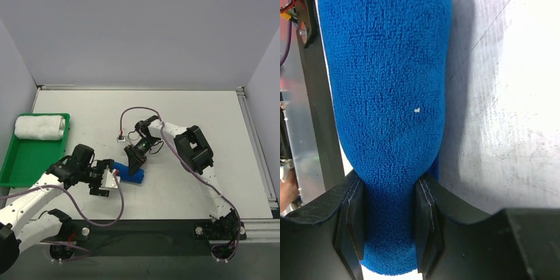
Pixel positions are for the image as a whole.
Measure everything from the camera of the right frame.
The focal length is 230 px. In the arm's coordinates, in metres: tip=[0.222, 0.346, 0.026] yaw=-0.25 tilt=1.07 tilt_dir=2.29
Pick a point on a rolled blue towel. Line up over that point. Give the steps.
Rolled blue towel: at (387, 87)
Going straight down, the gripper lands at: (416, 159)
Offset right in the image ≈ 0.034 m, after correcting for the viewing angle (in raw pixels, the point is left of the landing spot)
Offset up in the image ≈ 0.056 m
Image right, in the arm's axes = (cos(yaw), sin(yaw)) = (cos(-0.25), sin(-0.25)) = (0.969, -0.247)
Image up, in the arm's axes = (-sin(yaw), cos(yaw)) = (0.247, 0.969)
Move = offset right × image right + offset up × image up = 0.034 × (0.969, -0.247) + 0.056 × (0.247, 0.969) = (0.047, 0.046) m
Target = tip + move = (0.222, 0.346) + (0.047, 0.046) = (0.269, 0.392) m
Distance to move = √(0.047² + 0.046²) = 0.066 m
Lined up before moving (within 0.02 m)? 0.066 ≥ 0.02, so no
